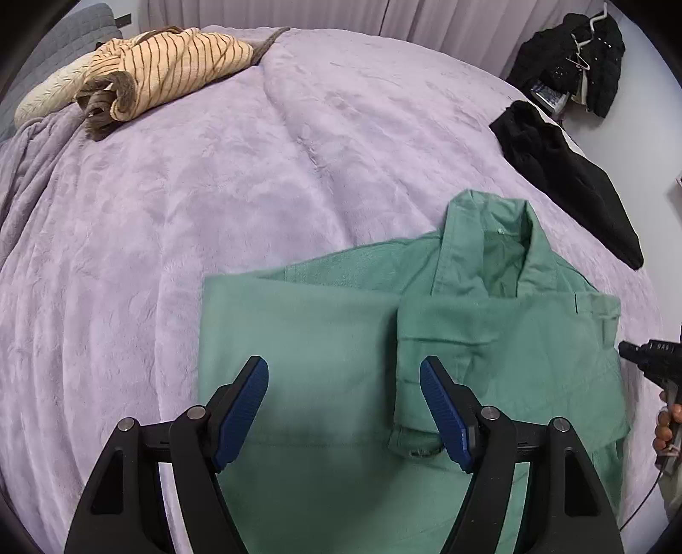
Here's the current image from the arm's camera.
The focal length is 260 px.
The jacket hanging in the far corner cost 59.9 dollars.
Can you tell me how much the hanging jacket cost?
The hanging jacket cost 59.9 dollars.
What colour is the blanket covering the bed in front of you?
The blanket is a pale lilac.
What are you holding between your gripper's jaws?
Nothing, the jaws are open.
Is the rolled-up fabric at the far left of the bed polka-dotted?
No, it's striped.
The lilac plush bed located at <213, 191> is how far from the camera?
I'd estimate 227 millimetres.
